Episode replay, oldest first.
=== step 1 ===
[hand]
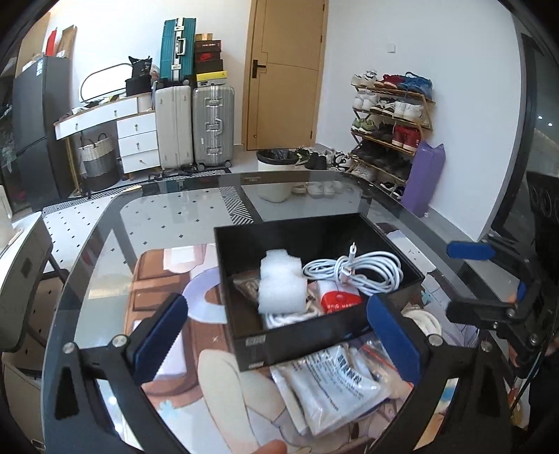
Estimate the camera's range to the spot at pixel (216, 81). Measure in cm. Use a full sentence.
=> From the look of it, the spot at pixel (216, 81) is 142.2 cm from the camera.
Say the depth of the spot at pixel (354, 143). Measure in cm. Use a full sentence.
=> Measured from the camera, the spot at pixel (354, 143) is 200.1 cm away.
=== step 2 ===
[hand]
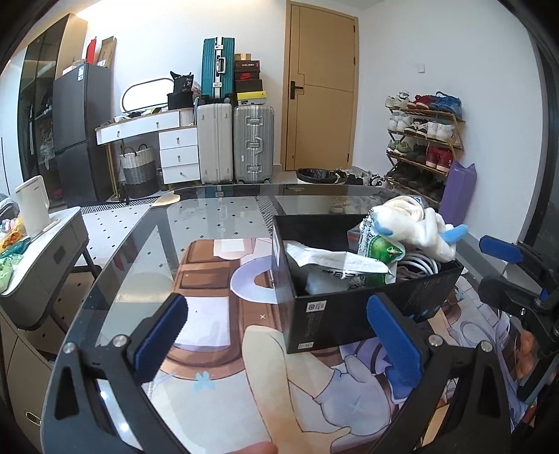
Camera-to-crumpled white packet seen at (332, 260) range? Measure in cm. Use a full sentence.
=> From the look of it, the crumpled white packet seen at (332, 260) is 14.4 cm from the camera.
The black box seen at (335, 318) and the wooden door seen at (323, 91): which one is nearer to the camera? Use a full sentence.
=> When the black box seen at (335, 318) and the wooden door seen at (323, 91) are compared by distance to the camera, the closer is the black box.
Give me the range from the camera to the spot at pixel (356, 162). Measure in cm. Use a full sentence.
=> Seen from the camera, the spot at pixel (356, 162) lies at a depth of 250.4 cm.
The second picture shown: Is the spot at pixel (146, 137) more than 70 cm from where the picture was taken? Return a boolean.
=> True
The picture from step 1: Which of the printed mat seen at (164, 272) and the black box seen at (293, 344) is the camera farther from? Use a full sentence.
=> For the printed mat seen at (164, 272) versus the black box seen at (293, 344), the deeper object is the printed mat.
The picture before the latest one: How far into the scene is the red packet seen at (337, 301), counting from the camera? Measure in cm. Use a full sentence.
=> The z-distance from the camera to the red packet seen at (337, 301) is 20.1 cm.
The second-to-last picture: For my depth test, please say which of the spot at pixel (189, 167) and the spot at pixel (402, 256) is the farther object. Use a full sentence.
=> Between the spot at pixel (189, 167) and the spot at pixel (402, 256), the greater distance from the camera belongs to the spot at pixel (189, 167).
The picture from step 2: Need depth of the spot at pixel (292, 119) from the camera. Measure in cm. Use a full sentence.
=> The depth of the spot at pixel (292, 119) is 214.2 cm.
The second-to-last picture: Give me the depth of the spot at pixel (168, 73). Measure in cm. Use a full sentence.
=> Looking through the camera, the spot at pixel (168, 73) is about 117.3 cm away.
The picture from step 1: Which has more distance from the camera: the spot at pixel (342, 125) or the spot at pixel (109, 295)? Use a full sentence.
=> In terms of distance to the camera, between the spot at pixel (109, 295) and the spot at pixel (342, 125) the larger belongs to the spot at pixel (342, 125).
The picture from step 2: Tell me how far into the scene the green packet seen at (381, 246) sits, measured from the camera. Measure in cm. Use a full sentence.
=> From the look of it, the green packet seen at (381, 246) is 16.8 cm from the camera.
